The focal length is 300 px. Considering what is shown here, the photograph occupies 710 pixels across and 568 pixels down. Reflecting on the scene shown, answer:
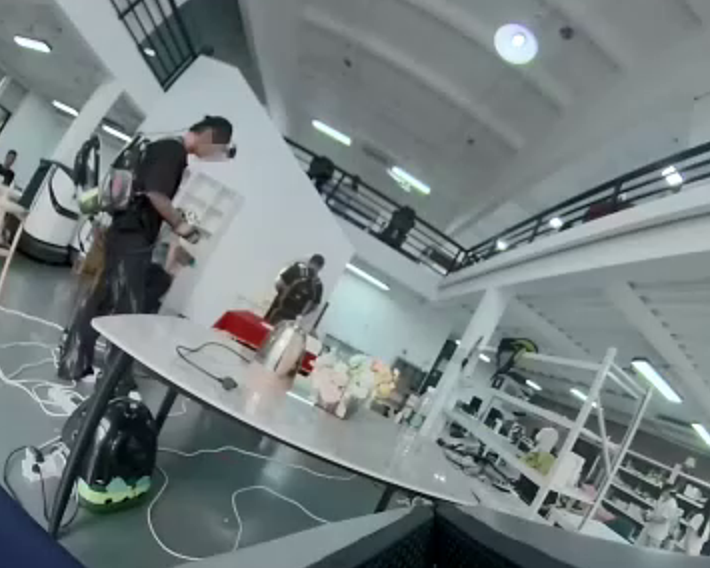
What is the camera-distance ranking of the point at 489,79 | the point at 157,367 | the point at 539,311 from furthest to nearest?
the point at 489,79 > the point at 539,311 > the point at 157,367

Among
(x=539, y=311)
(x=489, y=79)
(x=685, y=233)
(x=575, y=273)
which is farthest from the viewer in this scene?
(x=489, y=79)

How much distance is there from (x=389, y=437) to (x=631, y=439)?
1.87m

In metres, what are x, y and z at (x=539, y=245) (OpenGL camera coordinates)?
(1.902, 0.490, -2.871)

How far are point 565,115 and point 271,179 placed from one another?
200.96 inches

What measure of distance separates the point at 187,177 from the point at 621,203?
5.16 metres

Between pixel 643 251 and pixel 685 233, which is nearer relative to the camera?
pixel 685 233

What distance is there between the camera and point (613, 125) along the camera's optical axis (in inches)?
130.82

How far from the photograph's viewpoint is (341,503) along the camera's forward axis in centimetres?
157.5

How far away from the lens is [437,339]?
21.503 ft

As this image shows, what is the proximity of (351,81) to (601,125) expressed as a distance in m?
5.50

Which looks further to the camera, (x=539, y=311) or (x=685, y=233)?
(x=539, y=311)

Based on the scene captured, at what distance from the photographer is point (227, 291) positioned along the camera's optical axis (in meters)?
4.07

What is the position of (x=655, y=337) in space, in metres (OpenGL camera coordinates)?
(2.942, -0.371, -2.078)

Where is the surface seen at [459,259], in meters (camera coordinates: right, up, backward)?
(2.192, 0.591, -6.315)

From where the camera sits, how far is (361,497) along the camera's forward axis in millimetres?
1734

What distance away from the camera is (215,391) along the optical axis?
65.4cm

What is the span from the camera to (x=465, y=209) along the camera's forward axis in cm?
778.3

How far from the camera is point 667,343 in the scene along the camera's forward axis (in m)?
2.07

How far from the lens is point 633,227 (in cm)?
172.5

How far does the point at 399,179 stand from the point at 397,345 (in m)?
4.95

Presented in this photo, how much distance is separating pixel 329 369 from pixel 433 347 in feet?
19.72

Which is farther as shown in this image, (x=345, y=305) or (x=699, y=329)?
(x=345, y=305)
